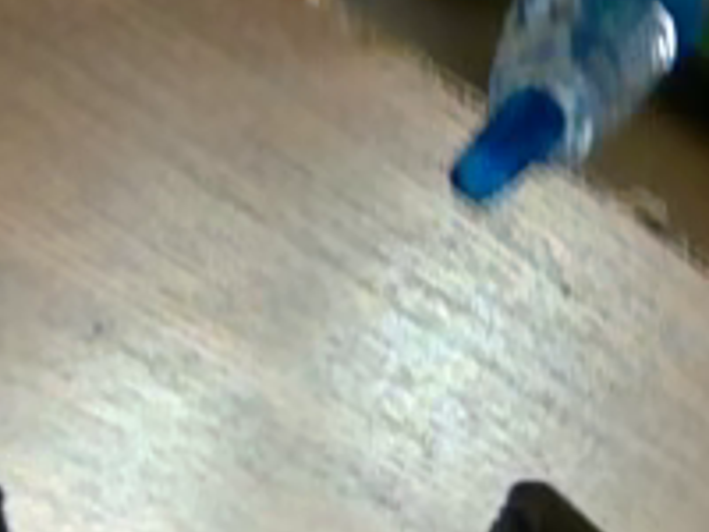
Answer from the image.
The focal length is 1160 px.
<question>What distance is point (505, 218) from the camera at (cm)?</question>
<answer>~23.9 centimeters</answer>
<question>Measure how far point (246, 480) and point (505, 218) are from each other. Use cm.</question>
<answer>~9.2 centimeters</answer>
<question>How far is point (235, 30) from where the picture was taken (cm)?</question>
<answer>~20.7 centimeters</answer>
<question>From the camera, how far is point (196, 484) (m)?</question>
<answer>~0.278 meters</answer>
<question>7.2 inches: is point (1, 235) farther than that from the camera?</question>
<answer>yes</answer>
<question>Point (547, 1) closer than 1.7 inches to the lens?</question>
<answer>no</answer>
